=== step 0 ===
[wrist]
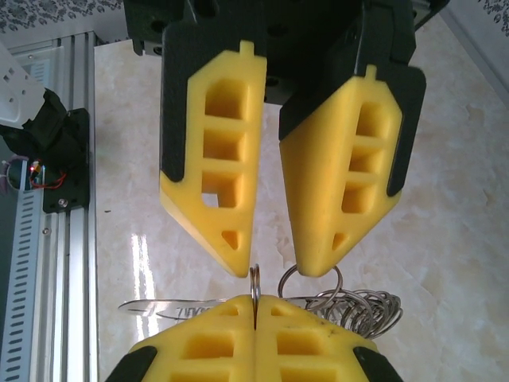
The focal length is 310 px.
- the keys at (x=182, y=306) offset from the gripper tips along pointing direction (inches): 9.6
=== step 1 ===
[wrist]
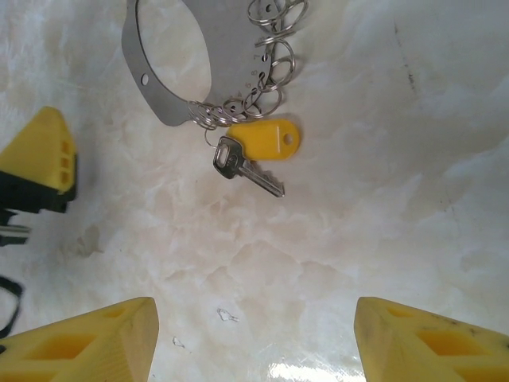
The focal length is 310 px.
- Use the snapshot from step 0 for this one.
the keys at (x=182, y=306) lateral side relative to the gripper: left
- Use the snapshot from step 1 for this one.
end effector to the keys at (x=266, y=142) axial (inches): 3.9
